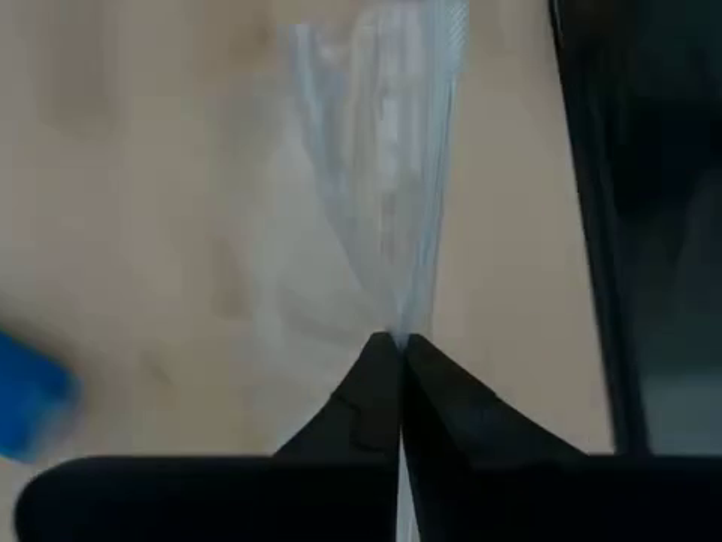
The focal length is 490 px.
camera to the spot at (36, 65) distance pls
In mm, please. -> Around 250 mm.
does the spot at (149, 30) exceed 100 mm in distance from the camera -> Yes.
Please report the distance between the lens and the spot at (152, 249). In mm, please. -> Around 250 mm.
Camera-to-spot at (53, 104) range in mm? -> Around 250 mm.
What's the range from the camera to the spot at (232, 76) in mm? -> Around 261 mm.
Report the depth value at the spot at (313, 155). In mm, please. -> Around 263 mm.
How far does the spot at (62, 234) lie from the point of view of this shot in mm? -> Around 246 mm.
